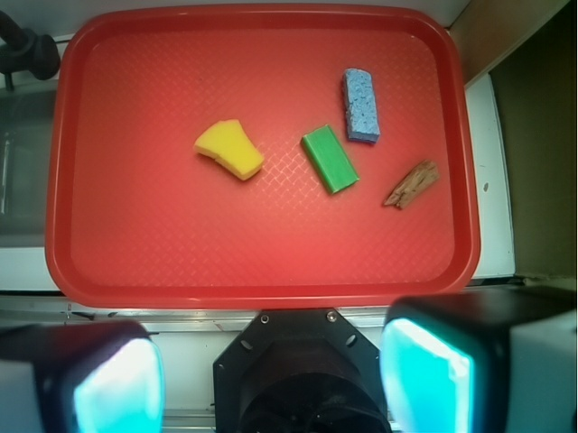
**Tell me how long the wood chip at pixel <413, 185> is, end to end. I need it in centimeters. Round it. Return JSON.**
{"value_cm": 6}

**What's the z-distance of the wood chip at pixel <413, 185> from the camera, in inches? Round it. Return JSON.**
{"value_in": 11}

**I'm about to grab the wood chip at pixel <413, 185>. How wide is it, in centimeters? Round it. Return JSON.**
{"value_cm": 2}

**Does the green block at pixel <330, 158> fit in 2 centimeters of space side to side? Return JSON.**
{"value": false}

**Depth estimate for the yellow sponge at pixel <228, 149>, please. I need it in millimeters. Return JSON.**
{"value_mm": 270}

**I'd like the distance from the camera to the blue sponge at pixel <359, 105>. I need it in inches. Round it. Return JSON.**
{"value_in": 11}

